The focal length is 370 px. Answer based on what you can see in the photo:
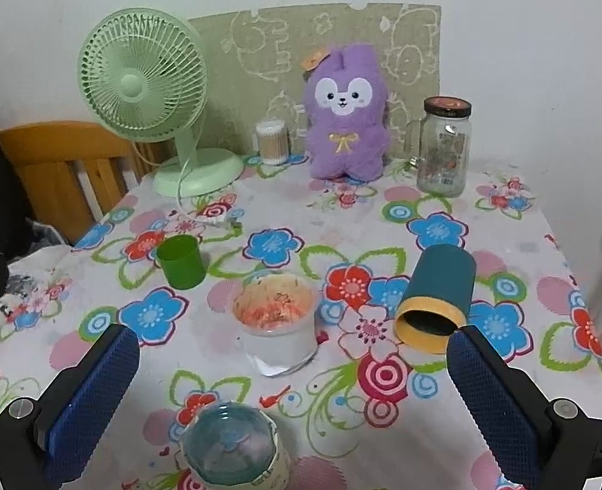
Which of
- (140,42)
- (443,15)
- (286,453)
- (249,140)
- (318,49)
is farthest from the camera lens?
(249,140)

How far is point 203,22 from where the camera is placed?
586mm

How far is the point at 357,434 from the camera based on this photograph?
0.271 meters

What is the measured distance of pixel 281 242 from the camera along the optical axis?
48.6 centimetres

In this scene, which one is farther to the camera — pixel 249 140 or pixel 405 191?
pixel 249 140

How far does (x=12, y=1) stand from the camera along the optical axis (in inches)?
22.76

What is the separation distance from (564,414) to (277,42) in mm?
667

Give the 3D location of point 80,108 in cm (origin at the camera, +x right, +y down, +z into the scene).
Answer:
(-53.3, -32.2, 73.9)

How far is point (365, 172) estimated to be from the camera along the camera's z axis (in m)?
0.590

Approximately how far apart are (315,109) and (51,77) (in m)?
0.679

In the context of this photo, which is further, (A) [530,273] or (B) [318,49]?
(B) [318,49]

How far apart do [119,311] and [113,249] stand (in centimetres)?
14.3

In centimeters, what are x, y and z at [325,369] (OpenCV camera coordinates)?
(2.2, 11.3, 32.6)

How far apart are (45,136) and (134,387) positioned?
778 millimetres

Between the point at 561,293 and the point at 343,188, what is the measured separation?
1.195ft

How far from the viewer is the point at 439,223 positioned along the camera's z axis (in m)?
0.490

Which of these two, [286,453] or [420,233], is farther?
[420,233]

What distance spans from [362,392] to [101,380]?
0.257 m

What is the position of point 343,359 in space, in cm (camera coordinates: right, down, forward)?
(3.9, 10.6, 33.1)

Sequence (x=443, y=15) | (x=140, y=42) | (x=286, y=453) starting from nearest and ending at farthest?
1. (x=286, y=453)
2. (x=140, y=42)
3. (x=443, y=15)

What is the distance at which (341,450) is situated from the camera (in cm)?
26.0

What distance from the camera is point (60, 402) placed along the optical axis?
0.068 metres

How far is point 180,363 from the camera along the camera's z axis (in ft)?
1.112
